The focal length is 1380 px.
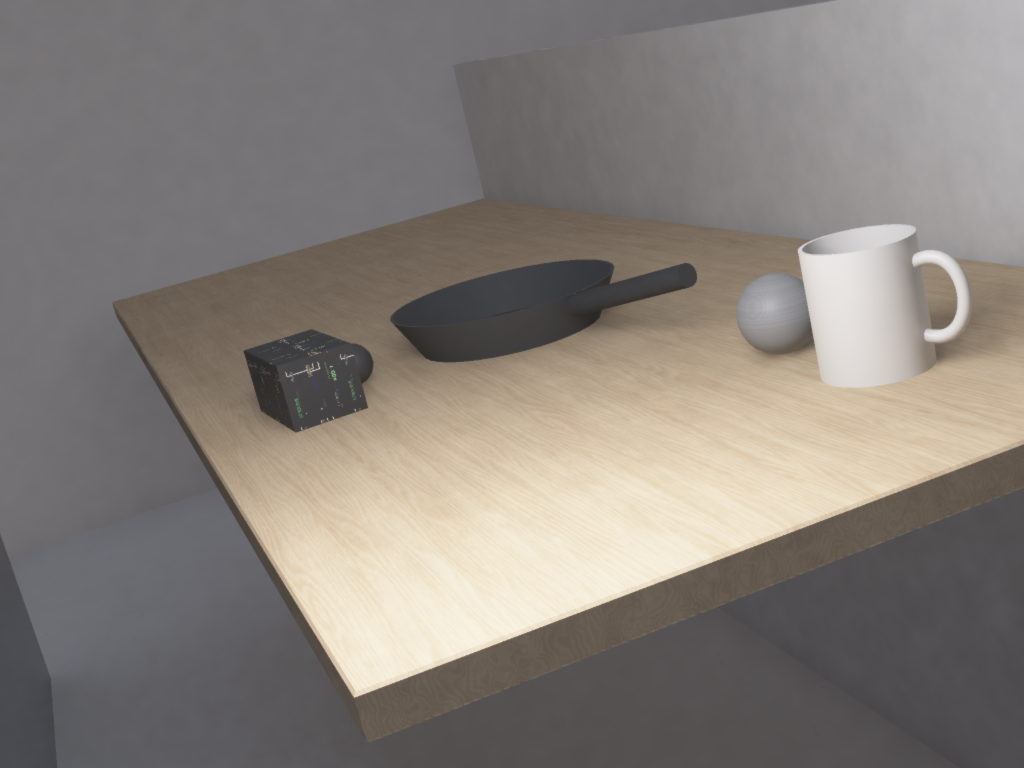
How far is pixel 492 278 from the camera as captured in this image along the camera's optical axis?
5.081ft

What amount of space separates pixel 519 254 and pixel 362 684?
1241mm

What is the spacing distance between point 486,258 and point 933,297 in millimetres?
857

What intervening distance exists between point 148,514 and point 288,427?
7.324 feet

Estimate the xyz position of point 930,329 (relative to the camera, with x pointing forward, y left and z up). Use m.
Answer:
(1.002, -0.304, 0.040)

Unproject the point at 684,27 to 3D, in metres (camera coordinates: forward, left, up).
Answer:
(1.693, -0.212, 0.438)

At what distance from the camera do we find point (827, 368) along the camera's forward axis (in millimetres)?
1022

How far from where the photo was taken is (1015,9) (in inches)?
45.17

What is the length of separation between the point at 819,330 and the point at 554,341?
393 mm

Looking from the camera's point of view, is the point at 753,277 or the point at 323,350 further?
the point at 753,277

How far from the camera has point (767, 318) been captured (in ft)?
3.61

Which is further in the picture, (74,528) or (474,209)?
(74,528)

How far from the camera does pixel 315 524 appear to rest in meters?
0.99

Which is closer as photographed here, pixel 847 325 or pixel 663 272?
pixel 847 325

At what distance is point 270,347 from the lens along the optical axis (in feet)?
4.37

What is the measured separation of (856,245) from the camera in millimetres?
1053

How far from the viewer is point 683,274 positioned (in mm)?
1201
